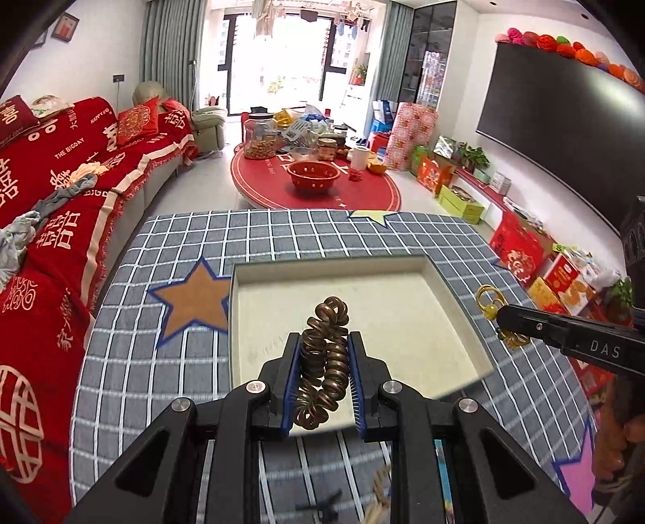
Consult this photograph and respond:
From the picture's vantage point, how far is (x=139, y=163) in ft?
3.26

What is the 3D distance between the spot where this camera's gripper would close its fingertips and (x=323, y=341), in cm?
2.3

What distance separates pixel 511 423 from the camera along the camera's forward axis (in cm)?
20.8

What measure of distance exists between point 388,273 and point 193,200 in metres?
1.64

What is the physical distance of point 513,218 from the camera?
129.2 cm

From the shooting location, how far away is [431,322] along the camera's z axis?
317 millimetres

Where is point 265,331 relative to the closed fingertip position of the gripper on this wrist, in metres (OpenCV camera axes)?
(-0.068, 0.030, 0.147)

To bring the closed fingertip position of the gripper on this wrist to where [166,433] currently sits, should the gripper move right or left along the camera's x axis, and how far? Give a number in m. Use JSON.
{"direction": "left", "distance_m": 0.044}

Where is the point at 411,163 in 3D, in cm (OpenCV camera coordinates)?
(93.1, -121.8, 237.4)

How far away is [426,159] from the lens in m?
2.12

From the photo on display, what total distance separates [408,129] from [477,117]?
0.77 meters

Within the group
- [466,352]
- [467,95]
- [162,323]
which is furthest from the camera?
[467,95]

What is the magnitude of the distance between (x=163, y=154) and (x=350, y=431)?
69.76 inches

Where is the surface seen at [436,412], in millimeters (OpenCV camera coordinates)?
(34, 42, 63)

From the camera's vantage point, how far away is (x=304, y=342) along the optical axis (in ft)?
0.36

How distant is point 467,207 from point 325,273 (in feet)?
5.97

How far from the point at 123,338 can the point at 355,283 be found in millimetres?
329

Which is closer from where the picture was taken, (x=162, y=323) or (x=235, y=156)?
(x=162, y=323)

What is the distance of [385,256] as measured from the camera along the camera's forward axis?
35.8cm

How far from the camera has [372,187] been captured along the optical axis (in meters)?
0.92

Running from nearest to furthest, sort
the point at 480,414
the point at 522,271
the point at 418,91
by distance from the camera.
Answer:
1. the point at 480,414
2. the point at 522,271
3. the point at 418,91

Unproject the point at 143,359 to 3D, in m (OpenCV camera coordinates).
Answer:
(-0.213, 0.098, 0.222)

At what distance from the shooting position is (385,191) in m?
0.91

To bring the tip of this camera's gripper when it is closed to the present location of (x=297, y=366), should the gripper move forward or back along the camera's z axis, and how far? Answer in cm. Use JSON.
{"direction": "back", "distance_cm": 3.3}

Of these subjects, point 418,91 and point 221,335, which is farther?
point 418,91

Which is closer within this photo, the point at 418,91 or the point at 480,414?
the point at 480,414

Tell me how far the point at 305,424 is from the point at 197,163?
102.53 inches
